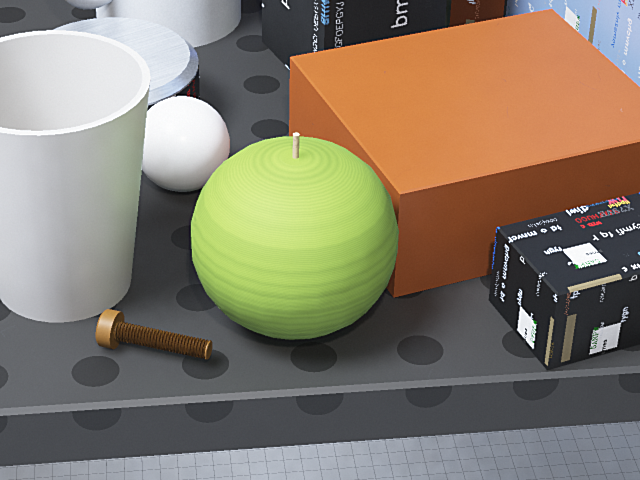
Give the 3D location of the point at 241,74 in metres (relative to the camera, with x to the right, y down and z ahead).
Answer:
(-0.040, -0.084, 0.814)

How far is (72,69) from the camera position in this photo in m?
0.650

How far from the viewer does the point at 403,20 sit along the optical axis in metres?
0.785

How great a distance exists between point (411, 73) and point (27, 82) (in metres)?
0.171

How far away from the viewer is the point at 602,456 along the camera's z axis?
1.890 m

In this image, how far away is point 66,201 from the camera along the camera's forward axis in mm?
605

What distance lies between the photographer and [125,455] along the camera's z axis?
0.624 meters

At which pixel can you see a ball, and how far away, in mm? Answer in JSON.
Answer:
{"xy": [183, 143], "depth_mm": 697}

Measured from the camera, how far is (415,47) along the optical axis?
730 mm

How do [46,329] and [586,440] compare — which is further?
[586,440]

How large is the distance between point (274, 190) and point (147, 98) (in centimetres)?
6.2

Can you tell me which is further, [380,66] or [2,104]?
[380,66]

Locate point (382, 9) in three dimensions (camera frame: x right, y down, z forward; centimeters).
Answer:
(3.0, -11.2, 77.5)

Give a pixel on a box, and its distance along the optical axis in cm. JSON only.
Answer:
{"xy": [474, 132], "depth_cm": 67.2}

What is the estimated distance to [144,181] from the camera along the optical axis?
0.732m

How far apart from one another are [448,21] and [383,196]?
27.0 cm

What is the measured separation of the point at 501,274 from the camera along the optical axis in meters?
0.648

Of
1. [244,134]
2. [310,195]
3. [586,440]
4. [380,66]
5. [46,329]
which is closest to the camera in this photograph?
[310,195]

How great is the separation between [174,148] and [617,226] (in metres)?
0.194
